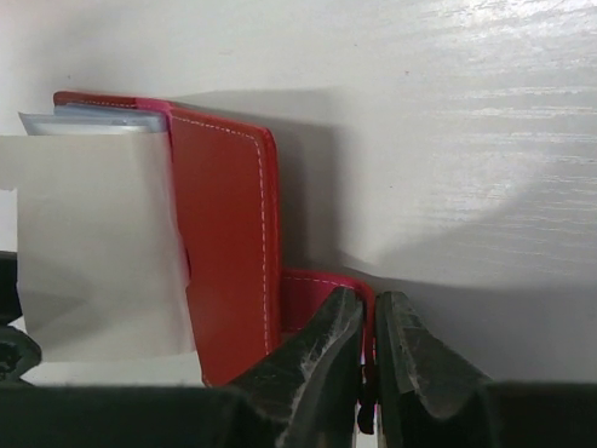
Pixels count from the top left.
### depth of the surface at 538,86
A. 22.6 centimetres
B. 48.8 centimetres
C. 10.5 centimetres
C. 10.5 centimetres

### What's the depth of the surface at 119,260 in this frame?
A. 20.4 centimetres
B. 28.8 centimetres
A. 20.4 centimetres

### The surface at 80,306 or the surface at 581,176: which one is farther away from the camera?
A. the surface at 80,306
B. the surface at 581,176
A. the surface at 80,306

### Any idea how far the surface at 119,260 is from the surface at 101,42?
A. 14.8 centimetres
B. 8.7 centimetres
C. 5.1 centimetres
D. 25.2 centimetres
B. 8.7 centimetres

### The surface at 101,42 nearer to the lens than the surface at 578,302?
A. No
B. Yes
A. No

### What is the distance between the camera and the surface at 87,319?
A. 21.4 centimetres
B. 30.5 centimetres
C. 62.2 centimetres
D. 43.6 centimetres
A. 21.4 centimetres

### Between the surface at 538,86 and the surface at 581,176, what's the distance?
A. 3.2 centimetres
B. 2.1 centimetres
B. 2.1 centimetres

